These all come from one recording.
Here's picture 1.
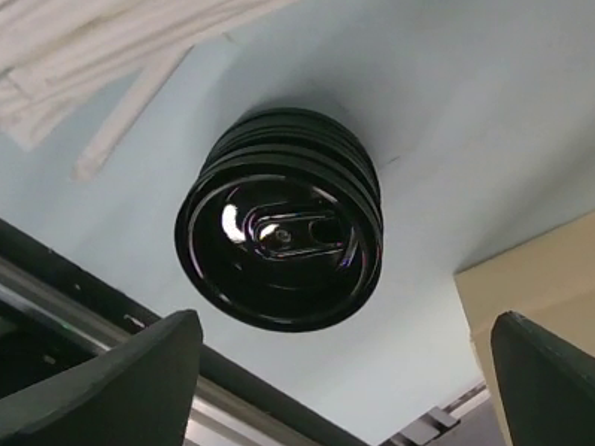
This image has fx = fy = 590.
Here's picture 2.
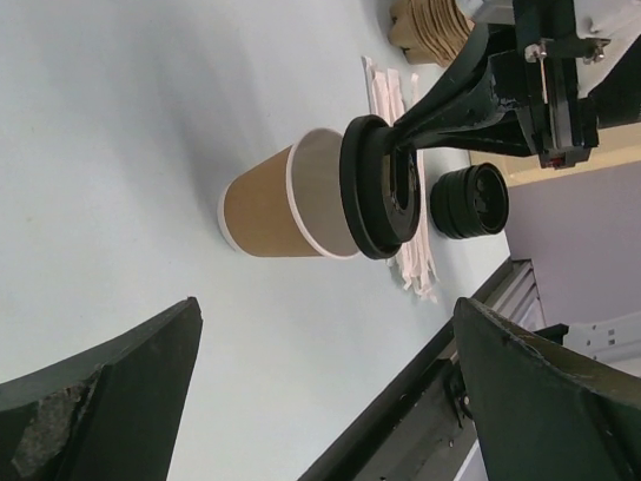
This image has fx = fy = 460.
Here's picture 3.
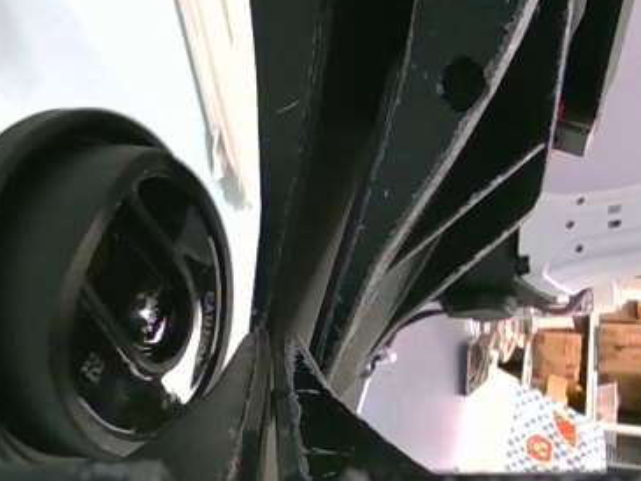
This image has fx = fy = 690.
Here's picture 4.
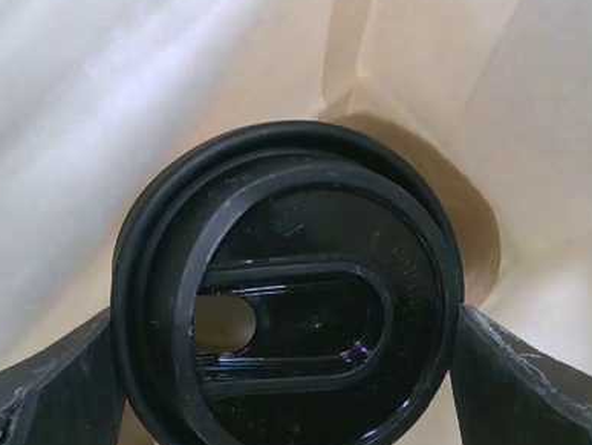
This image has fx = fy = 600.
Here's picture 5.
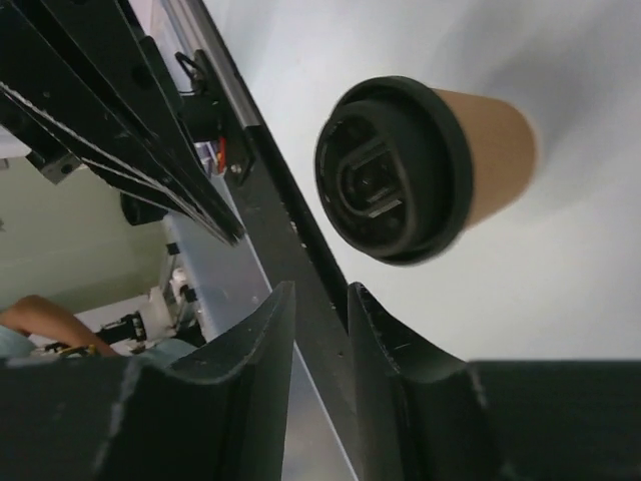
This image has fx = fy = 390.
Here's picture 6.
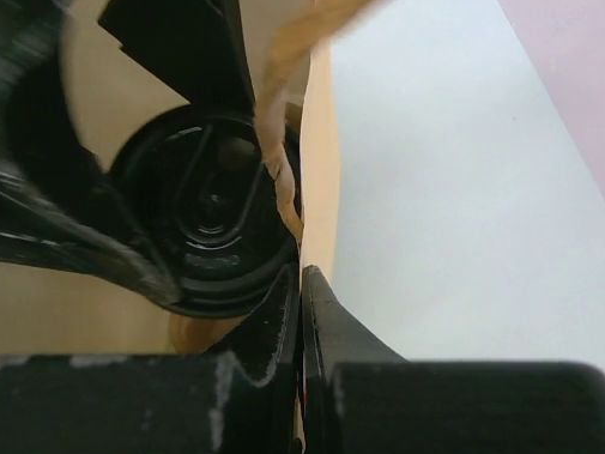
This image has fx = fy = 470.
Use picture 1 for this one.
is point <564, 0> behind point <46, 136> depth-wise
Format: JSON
{"value": false}
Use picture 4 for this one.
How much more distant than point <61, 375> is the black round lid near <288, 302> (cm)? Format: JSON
{"value_cm": 3.0}
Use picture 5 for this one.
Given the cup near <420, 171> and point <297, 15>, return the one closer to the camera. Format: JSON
{"value": "cup near <420, 171>"}
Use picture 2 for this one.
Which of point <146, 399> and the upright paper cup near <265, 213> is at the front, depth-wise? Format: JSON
{"value": "point <146, 399>"}
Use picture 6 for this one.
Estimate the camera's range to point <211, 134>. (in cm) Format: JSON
{"value_cm": 20.2}
